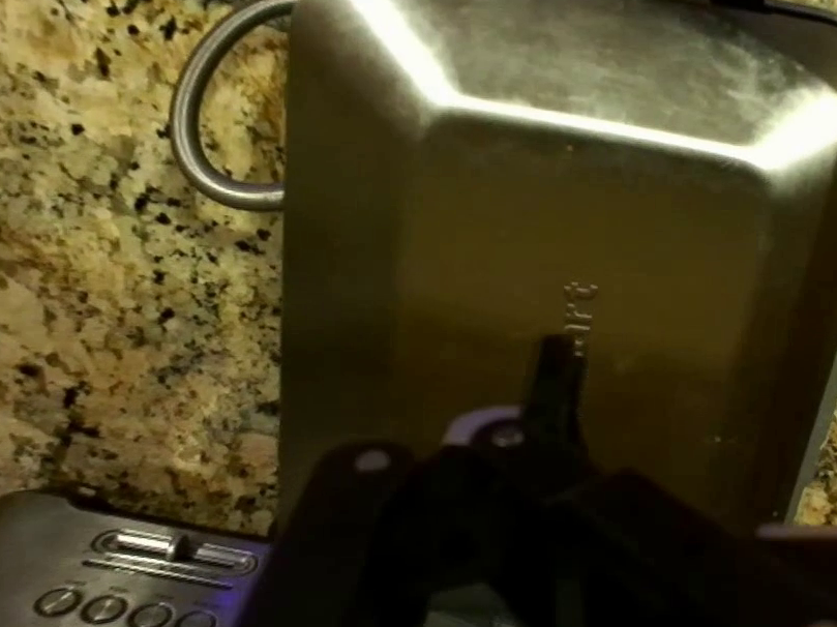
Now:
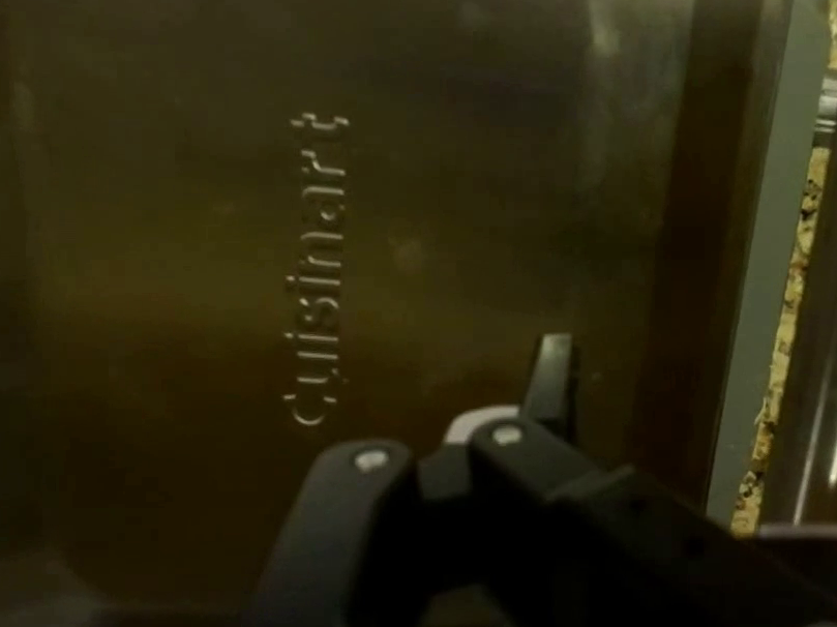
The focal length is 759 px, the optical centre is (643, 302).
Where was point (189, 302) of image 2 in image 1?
[485, 388]
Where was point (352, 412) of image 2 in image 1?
hidden
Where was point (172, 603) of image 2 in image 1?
hidden
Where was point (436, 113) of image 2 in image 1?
[652, 284]
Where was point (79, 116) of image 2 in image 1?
[435, 279]
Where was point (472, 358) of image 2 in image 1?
[655, 428]
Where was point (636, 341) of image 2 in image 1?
[760, 421]
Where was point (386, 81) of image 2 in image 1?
[624, 265]
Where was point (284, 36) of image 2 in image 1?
[565, 238]
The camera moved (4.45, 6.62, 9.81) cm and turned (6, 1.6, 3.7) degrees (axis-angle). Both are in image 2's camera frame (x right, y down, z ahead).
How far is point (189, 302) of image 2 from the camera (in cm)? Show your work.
Match in image 1: (485, 388)
Lens distortion: small
Corrected for the turn = (485, 388) rotated by (-6, -1.6, -3.7) degrees = (468, 482)
Disparity in x = 468 - 189 = 279 px
Pixels from centre = 468 - 643 = -175 px
Depth = (focal length * move right - pixels from centre * move ahead) / disparity = (759 * 4.45 - (-175) * 9.81) / 279 = (3377.55 - (-1716.75)) / 279 = 5094.3 / 279 = 18.3 cm
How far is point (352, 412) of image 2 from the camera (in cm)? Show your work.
Match in image 1: hidden, so can't triangulate
Estimated depth ~ 19.4 cm
